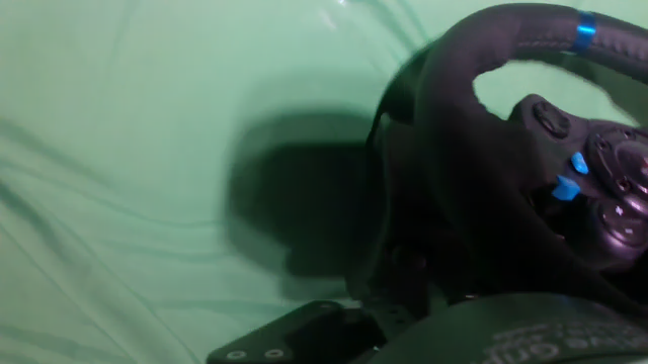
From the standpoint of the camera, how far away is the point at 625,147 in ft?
0.88

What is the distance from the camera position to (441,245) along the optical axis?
0.975 ft

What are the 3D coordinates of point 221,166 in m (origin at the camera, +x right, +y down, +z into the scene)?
(-0.098, -0.016, 0.410)

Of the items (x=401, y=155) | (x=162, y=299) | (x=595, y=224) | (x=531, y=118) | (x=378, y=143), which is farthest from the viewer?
(x=162, y=299)

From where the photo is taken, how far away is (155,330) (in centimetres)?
44.8

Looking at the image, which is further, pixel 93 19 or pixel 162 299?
pixel 162 299

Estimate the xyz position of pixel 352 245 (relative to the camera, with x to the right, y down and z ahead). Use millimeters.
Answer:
(20, 56, 420)

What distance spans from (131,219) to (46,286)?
0.10m

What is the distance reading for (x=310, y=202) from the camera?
422 mm

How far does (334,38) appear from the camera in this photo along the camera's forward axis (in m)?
0.38

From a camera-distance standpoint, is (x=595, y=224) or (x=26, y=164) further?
(x=26, y=164)

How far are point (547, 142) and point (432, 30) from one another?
17.2 cm

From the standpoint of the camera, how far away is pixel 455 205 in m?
0.21

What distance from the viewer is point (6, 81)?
0.38 metres

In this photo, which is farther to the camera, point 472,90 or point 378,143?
point 378,143

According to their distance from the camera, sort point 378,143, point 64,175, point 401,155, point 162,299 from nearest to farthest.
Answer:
point 401,155
point 378,143
point 64,175
point 162,299

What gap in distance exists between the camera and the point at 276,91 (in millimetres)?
393

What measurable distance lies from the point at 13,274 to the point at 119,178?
0.452 feet

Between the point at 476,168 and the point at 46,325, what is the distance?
1.418 feet

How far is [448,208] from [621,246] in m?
0.09

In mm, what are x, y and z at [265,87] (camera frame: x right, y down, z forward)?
(-55, -83, 392)

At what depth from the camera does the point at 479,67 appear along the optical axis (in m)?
0.27

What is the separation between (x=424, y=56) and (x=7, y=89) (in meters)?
0.35
